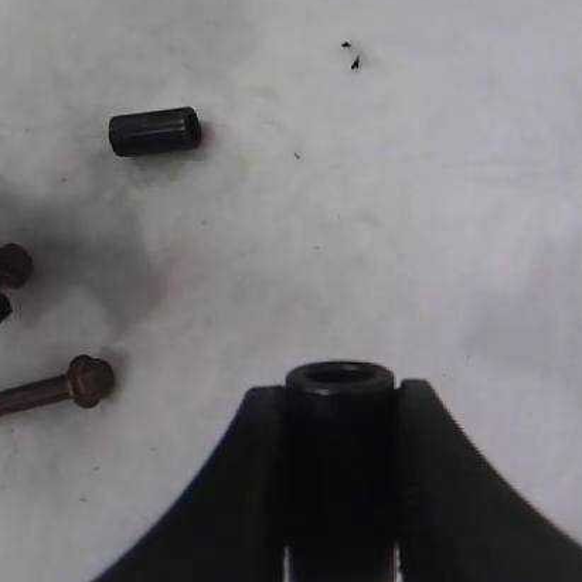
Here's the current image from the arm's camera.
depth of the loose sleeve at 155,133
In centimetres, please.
27cm.
